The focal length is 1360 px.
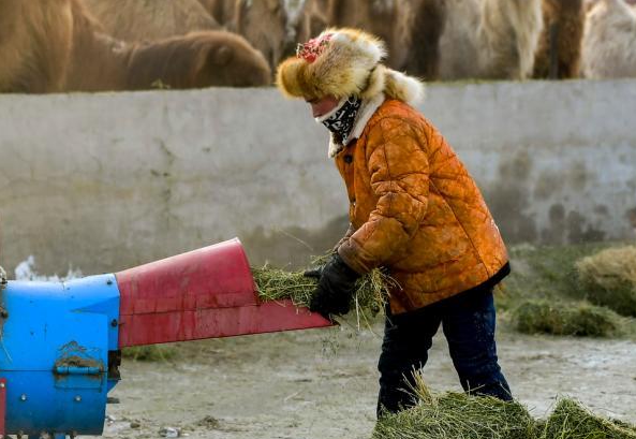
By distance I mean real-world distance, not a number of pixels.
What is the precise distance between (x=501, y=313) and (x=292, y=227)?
1611 mm

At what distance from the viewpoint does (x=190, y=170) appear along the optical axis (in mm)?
9130

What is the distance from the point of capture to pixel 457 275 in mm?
5005

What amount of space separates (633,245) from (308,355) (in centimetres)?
391

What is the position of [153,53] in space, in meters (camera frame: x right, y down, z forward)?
(-1.37, -1.39, 11.24)

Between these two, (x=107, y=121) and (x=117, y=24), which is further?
(x=117, y=24)

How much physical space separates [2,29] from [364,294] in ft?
22.1

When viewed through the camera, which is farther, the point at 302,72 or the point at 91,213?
the point at 91,213

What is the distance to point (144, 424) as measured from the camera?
6713 mm

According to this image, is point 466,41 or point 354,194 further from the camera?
point 466,41

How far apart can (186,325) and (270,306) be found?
12.5 inches

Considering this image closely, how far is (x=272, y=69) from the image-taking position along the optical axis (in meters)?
12.9

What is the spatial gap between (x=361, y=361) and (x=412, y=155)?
12.0 ft

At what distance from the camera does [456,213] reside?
504cm

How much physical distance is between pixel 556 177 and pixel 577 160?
28 cm

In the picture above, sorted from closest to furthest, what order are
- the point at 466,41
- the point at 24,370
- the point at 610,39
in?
the point at 24,370 < the point at 466,41 < the point at 610,39

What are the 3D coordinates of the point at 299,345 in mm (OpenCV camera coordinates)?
(-118, 809, 8748)

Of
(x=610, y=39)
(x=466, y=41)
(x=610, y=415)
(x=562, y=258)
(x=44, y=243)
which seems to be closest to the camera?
(x=610, y=415)

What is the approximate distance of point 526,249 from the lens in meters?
10.7

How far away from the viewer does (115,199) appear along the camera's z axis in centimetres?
887

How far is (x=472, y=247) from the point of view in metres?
5.04

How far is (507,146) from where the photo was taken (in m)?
10.7

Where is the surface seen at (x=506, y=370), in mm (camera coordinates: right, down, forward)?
(1106, 887, 8024)
